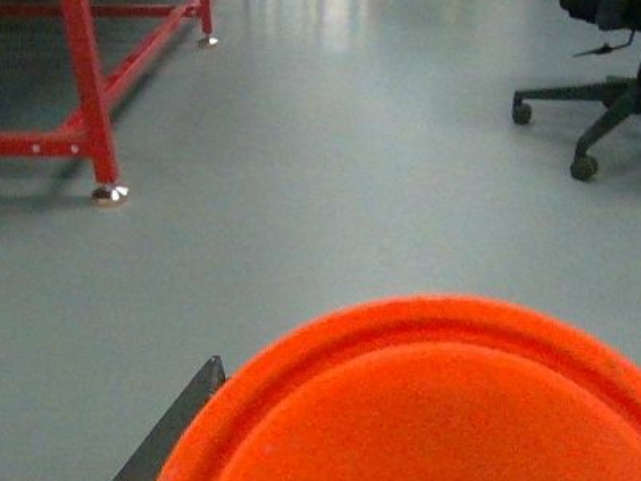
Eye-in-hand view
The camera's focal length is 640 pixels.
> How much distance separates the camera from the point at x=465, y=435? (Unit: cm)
7.1 cm
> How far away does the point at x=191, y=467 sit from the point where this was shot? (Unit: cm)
7.0 cm
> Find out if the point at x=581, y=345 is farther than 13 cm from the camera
No
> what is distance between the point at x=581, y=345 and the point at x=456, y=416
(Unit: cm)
1.6 cm
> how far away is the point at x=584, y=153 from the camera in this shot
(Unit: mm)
1534 mm
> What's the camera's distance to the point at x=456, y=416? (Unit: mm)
71 mm
